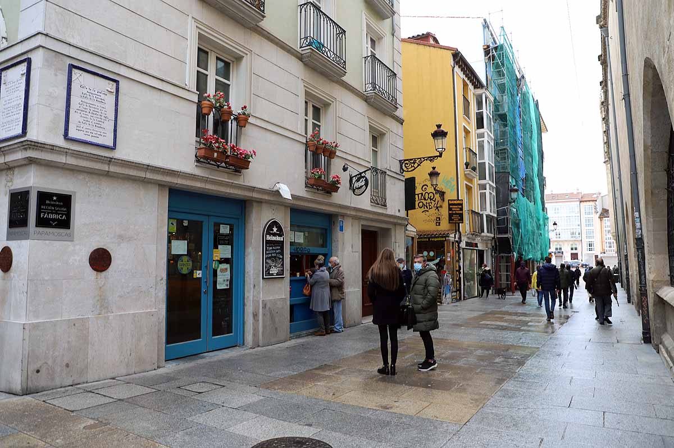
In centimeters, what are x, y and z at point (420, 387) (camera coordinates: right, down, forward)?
(111, 216, 608)

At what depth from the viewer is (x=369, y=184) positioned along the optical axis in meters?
13.1

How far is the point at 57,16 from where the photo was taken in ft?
19.4

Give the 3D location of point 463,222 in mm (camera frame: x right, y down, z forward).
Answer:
(6295, -70, 22844)

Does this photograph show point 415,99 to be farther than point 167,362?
Yes

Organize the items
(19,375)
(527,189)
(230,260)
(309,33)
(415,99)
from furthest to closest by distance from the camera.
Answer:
(527,189) → (415,99) → (309,33) → (230,260) → (19,375)

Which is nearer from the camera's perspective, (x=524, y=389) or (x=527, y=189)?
(x=524, y=389)

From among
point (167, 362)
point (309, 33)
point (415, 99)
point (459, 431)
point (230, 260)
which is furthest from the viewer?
point (415, 99)

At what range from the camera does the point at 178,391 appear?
18.9 ft

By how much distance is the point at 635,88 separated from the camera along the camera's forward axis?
7.84m

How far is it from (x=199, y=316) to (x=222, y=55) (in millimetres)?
4939

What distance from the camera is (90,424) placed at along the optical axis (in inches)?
180

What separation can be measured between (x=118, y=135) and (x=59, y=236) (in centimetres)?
165

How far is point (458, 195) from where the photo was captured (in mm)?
23156

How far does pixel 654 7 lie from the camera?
4.70 metres

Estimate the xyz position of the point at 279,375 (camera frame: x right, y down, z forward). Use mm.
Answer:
(-832, 2210, 6711)

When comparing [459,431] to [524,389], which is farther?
[524,389]

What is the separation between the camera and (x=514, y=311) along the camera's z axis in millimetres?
16438

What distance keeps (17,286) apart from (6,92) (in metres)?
2.55

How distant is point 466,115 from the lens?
2580cm

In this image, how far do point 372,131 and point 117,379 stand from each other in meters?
9.92

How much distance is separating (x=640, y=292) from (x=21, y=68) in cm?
1164

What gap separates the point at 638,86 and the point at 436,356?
17.9 feet
